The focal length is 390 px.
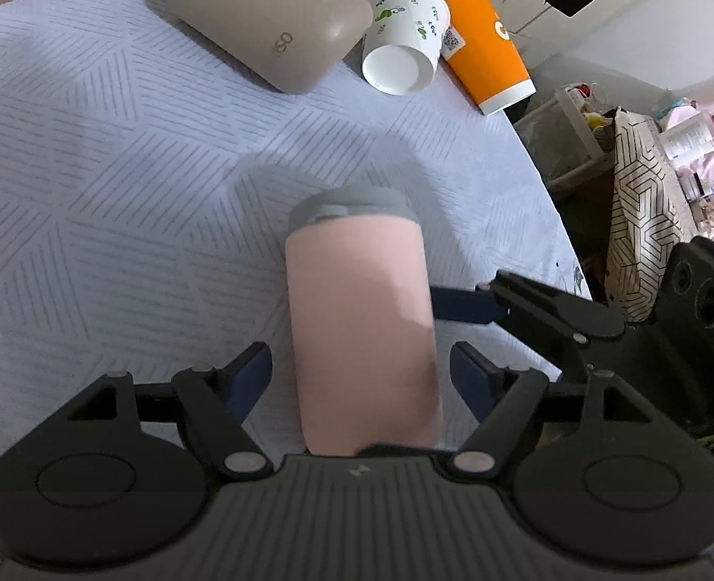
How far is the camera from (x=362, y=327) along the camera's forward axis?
5.50 inches

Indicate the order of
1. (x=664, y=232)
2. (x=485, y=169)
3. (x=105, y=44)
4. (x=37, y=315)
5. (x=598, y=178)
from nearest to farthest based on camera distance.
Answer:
(x=37, y=315) → (x=105, y=44) → (x=485, y=169) → (x=664, y=232) → (x=598, y=178)

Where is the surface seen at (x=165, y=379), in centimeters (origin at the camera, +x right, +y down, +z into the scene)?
(-8.0, 3.9, 14.8)

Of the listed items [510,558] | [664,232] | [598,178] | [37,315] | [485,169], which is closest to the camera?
[510,558]

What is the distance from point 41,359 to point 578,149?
1.133 m

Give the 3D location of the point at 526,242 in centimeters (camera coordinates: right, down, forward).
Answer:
(15.1, -4.1, 32.2)

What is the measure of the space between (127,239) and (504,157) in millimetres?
326

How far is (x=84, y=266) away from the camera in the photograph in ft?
0.447

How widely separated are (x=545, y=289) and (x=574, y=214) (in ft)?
2.309

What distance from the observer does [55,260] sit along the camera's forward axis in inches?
5.06

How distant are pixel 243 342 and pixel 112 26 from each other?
199mm

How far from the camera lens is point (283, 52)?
16.7 centimetres

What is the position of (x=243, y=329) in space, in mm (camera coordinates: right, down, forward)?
(-51, 18, 172)

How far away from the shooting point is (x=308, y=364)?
148 mm

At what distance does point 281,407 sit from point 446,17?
0.985 feet

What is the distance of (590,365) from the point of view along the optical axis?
150mm

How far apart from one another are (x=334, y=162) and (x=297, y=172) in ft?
0.090

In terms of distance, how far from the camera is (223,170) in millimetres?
182

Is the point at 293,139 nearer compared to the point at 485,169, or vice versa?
the point at 293,139

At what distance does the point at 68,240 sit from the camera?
0.134 metres

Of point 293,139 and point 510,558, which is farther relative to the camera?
point 293,139

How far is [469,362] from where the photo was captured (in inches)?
5.17

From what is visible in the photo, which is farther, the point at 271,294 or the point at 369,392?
the point at 271,294
